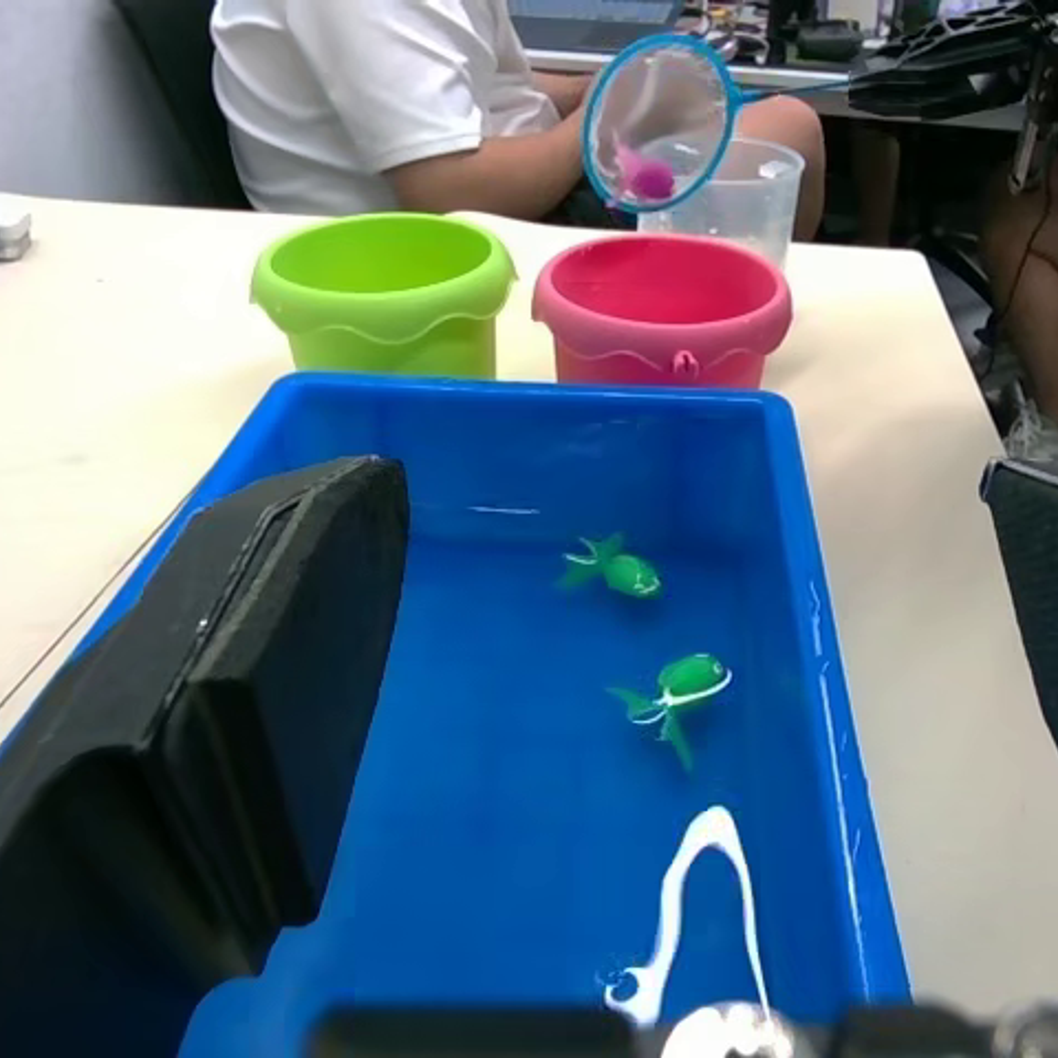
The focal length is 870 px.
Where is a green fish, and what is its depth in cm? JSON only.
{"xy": [697, 677], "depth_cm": 28.0}
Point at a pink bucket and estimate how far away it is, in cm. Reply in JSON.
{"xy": [633, 325], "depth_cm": 34.3}
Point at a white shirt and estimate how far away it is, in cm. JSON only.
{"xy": [336, 89], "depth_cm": 79.9}
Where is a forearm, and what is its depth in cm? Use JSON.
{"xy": [516, 177], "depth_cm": 84.2}
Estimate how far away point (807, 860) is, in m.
0.199
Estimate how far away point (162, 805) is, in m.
0.056
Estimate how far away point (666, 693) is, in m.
0.279
